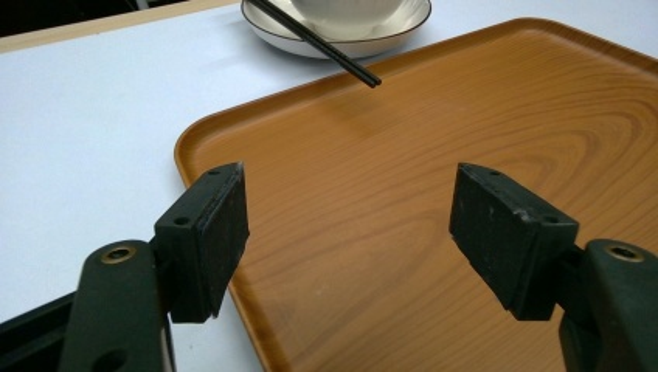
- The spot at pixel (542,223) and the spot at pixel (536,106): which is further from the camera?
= spot at pixel (536,106)
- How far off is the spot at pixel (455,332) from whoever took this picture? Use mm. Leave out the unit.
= 143
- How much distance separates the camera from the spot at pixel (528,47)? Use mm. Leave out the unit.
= 321
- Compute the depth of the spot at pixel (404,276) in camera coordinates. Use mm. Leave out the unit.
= 160
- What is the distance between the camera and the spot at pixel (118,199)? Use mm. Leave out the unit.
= 195
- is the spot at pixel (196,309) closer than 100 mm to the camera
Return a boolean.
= True
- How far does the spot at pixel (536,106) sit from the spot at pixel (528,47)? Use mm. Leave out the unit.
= 103
